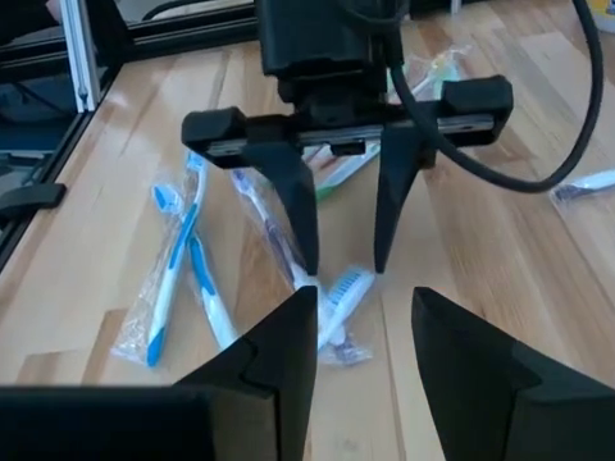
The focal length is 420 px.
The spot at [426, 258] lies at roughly 25.7 cm from the camera.
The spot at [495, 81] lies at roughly 20.2 cm from the camera.
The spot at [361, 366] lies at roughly 21.9 cm from the camera.
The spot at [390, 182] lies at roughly 22.1 cm from the camera.
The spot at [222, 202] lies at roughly 32.6 cm from the camera.
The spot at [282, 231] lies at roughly 29.0 cm from the camera.
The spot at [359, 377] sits 21.5 cm from the camera.
